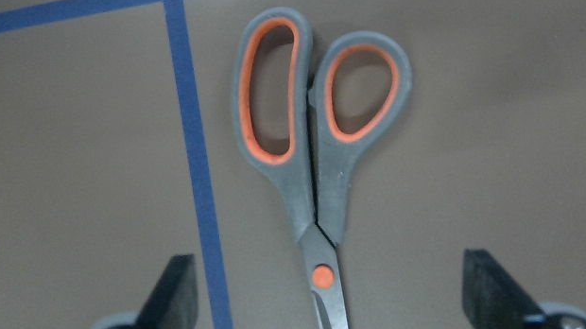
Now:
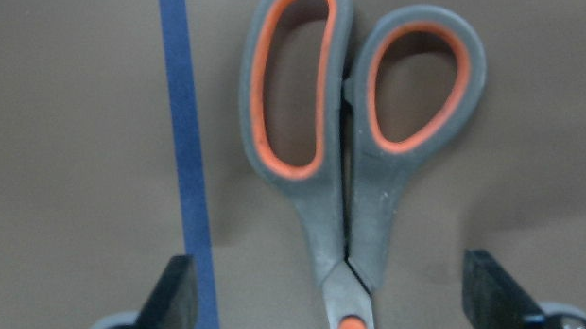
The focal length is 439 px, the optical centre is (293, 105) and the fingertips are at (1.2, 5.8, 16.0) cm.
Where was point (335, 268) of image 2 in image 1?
[308, 229]
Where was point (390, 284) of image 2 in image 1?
[351, 240]
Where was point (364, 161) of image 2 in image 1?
[325, 149]
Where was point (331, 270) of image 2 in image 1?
[305, 231]
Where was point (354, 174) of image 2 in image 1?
[318, 159]
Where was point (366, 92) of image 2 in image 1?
[323, 98]
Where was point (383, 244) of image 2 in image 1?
[342, 210]
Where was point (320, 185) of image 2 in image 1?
[293, 168]
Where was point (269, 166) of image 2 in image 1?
[256, 156]
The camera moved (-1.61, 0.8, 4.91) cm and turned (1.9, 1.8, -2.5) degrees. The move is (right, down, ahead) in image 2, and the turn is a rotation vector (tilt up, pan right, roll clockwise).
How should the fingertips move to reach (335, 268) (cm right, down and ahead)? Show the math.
In image 1: (308, 229)
Lens distortion: small
Corrected for the turn = (308, 229) rotated by (-1.9, -1.8, 2.5) degrees = (288, 245)
Shift in x = 288 − 335 = -47 px
Pixels from centre = 288 − 293 = -5 px
Depth = (focal length × move right − pixels from centre × move ahead) / shift = (439 × (-1.61) − (-5) × 4.91) / (-47) = (-706.79 − (-24.55)) / (-47) = -682.24 / (-47) = 14.5 cm
Right of the camera = (x − centre x) × depth / focal length = (335 − 293) × 14.5 / 439 = 1.4 cm
Down from the camera = (y − centre y) × depth / focal length = (268 − 105) × 14.5 / 439 = 5.4 cm
From the fingertips = (right, down, depth) − fingertips = (1.4, 5.4, 14.5) − (1.2, 5.8, 16.0) = (0.2, -0.4, -1.5) cm
Would the fingertips close on that exact spot? yes
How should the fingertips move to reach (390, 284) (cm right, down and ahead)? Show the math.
In image 1: (351, 240)
Lens distortion: small
Corrected for the turn = (351, 240) rotated by (-1.9, -1.8, 2.5) degrees = (331, 258)
Shift in x = 331 − 390 = -59 px
Pixels from centre = 331 − 293 = 38 px
Depth = (focal length × move right − pixels from centre × move ahead) / shift = (439 × (-1.61) − 38 × 4.91) / (-59) = (-706.79 − 186.58) / (-59) = -893.37 / (-59) = 15.1 cm
Right of the camera = (x − centre x) × depth / focal length = (390 − 293) × 15.1 / 439 = 3.3 cm
Down from the camera = (y − centre y) × depth / focal length = (284 − 105) × 15.1 / 439 = 6.2 cm
From the fingertips = (right, down, depth) − fingertips = (3.3, 6.2, 15.1) − (1.2, 5.8, 16.0) = (2.1, 0.4, -0.9) cm
Would the fingertips close on that exact spot? maybe
